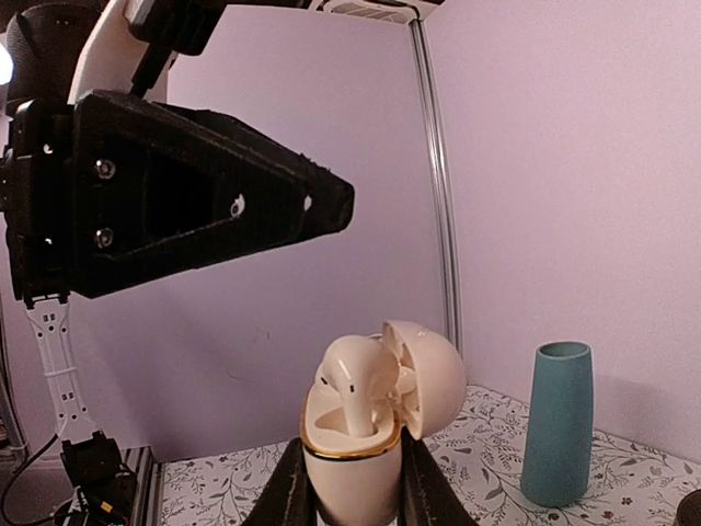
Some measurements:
Pixel (x=246, y=141) is at a depth of 12.7 cm.
Of pixel (x=83, y=99) and pixel (x=646, y=182), the one with the larger depth is pixel (x=646, y=182).
Between pixel (x=585, y=169) and pixel (x=575, y=125), the distance is 7.7 cm.
Seen from the camera, of pixel (x=575, y=125) and pixel (x=402, y=435) the further one is pixel (x=575, y=125).
Between pixel (x=634, y=478) and pixel (x=585, y=169), the one that lies farther from the camera is pixel (x=585, y=169).
